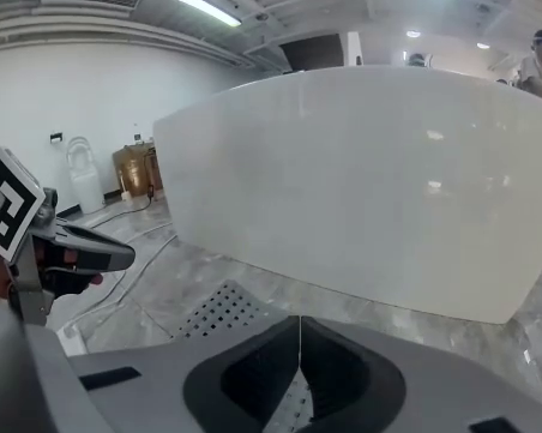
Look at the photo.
What is the distance between the camera and pixel (x=449, y=131), in inches?
Estimated at 8.5 in.
Quick one: depth of pixel (x=317, y=84), in inches?
About 12.7 in.
How far do you reckon pixel (x=317, y=84) is from pixel (x=343, y=142), in inches?
I get 5.3 in.
